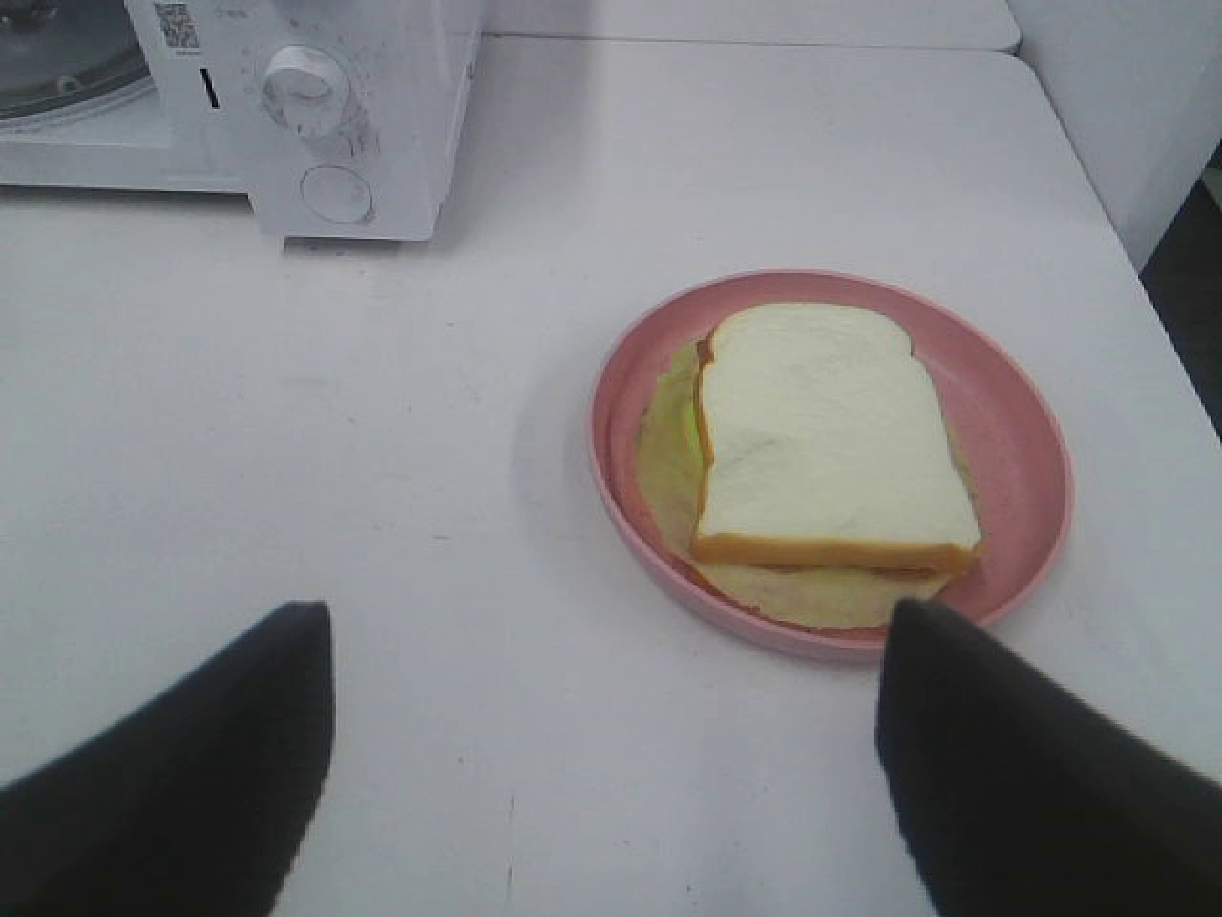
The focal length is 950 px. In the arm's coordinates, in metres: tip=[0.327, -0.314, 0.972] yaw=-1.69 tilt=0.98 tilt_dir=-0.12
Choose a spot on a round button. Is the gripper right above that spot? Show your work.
Round button: at (337, 195)
Spot straight below the gripper: below the image
Gap right in the image ≈ -0.131 m
Gap up in the image ≈ 0.340 m
Image right, in the arm's axes = (cos(yaw), sin(yaw)) = (cos(-1.69), sin(-1.69)) = (-0.119, -0.993)
Image up, in the arm's axes = (-sin(yaw), cos(yaw)) = (0.993, -0.119)
Move = gap right * image right + gap up * image up = -0.131 * (-0.119, -0.993) + 0.340 * (0.993, -0.119) = (0.353, 0.090) m
Target = tip + move = (0.327, -0.314) + (0.353, 0.090) = (0.680, -0.224) m
Distance to move = sqrt(0.353^2 + 0.090^2) = 0.364 m
Lined up (within 0.02 m)? 0.364 >= 0.02, so no
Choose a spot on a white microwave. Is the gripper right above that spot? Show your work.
White microwave: at (319, 109)
Spot straight below the gripper: below the image
Gap right in the image ≈ -0.125 m
Gap up in the image ≈ 0.326 m
Image right, in the arm's axes = (cos(yaw), sin(yaw)) = (cos(-1.69), sin(-1.69)) = (-0.119, -0.993)
Image up, in the arm's axes = (-sin(yaw), cos(yaw)) = (0.993, -0.119)
Move = gap right * image right + gap up * image up = -0.125 * (-0.119, -0.993) + 0.326 * (0.993, -0.119) = (0.339, 0.085) m
Target = tip + move = (0.327, -0.314) + (0.339, 0.085) = (0.666, -0.229) m
Distance to move = sqrt(0.339^2 + 0.085^2) = 0.349 m
Lined up (within 0.02 m)? 0.349 >= 0.02, so no
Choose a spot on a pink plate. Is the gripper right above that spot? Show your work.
Pink plate: at (1003, 425)
Spot straight below the gripper: below the image
Gap right in the image ≈ 0.195 m
Gap up in the image ≈ 0.216 m
Image right, in the arm's axes = (cos(yaw), sin(yaw)) = (cos(-1.69), sin(-1.69)) = (-0.119, -0.993)
Image up, in the arm's axes = (-sin(yaw), cos(yaw)) = (0.993, -0.119)
Move = gap right * image right + gap up * image up = 0.195 * (-0.119, -0.993) + 0.216 * (0.993, -0.119) = (0.191, -0.219) m
Target = tip + move = (0.327, -0.314) + (0.191, -0.219) = (0.518, -0.533) m
Distance to move = sqrt(0.191^2 + (-0.219)^2) = 0.291 m
Lined up (within 0.02 m)? 0.291 >= 0.02, so no
